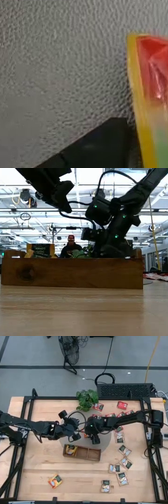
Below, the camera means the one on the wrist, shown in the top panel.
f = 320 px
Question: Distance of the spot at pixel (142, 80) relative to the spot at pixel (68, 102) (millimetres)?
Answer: 25 millimetres

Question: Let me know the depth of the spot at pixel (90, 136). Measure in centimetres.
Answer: 8.8 centimetres

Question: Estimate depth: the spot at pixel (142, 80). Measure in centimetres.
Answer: 9.7 centimetres

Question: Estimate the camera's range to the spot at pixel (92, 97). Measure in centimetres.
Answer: 10.6 centimetres

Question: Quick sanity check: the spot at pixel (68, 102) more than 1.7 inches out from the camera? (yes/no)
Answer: yes

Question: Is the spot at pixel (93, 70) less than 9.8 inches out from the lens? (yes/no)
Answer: yes

